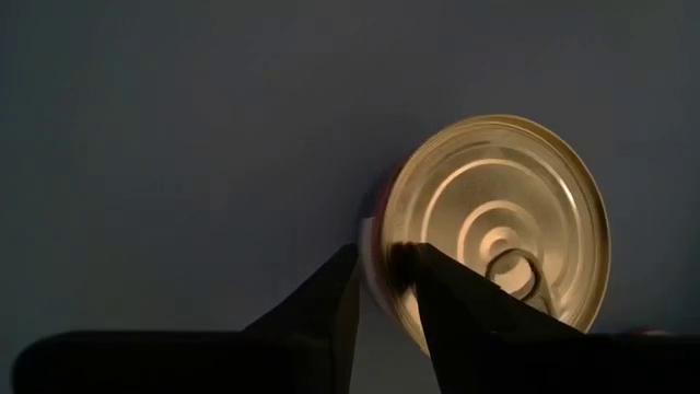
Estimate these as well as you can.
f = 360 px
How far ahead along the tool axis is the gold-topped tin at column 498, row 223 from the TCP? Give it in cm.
The gold-topped tin at column 498, row 223 is 1.2 centimetres ahead.
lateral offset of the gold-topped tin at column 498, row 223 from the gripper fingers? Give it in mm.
That's 38 millimetres right.
